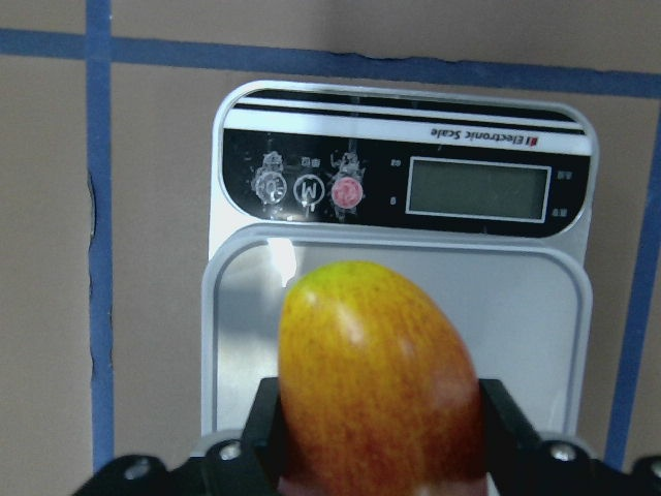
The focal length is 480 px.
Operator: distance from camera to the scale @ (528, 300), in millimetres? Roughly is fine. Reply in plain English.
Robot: Measured from the camera, the scale @ (528, 300) is 176 mm away.
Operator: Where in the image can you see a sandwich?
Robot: No sandwich in view, so I can't say.
